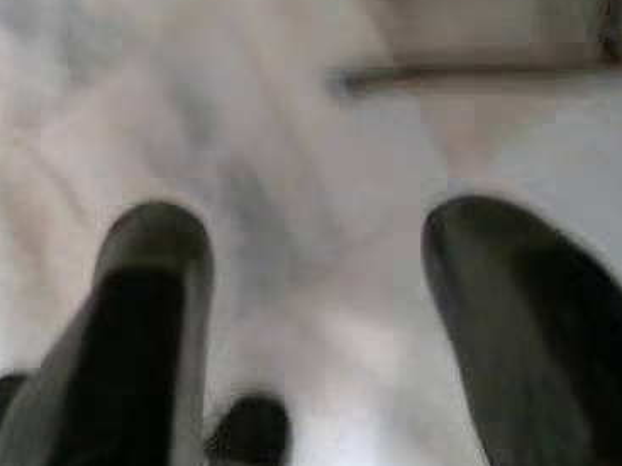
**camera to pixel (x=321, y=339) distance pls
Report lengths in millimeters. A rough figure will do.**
650

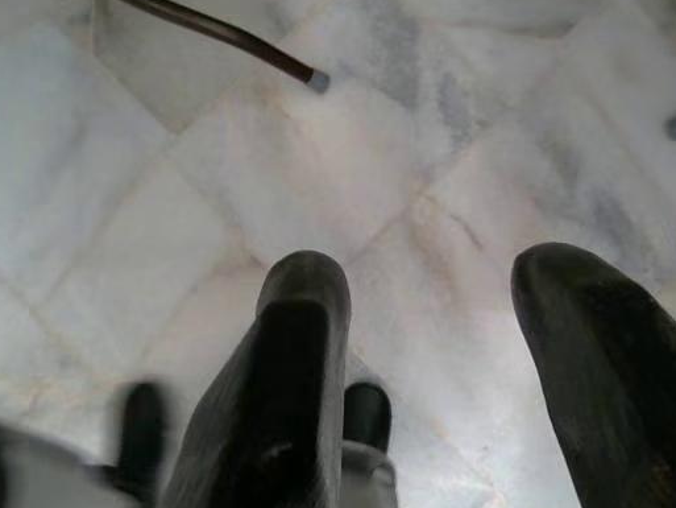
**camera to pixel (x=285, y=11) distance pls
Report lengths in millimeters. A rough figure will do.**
723

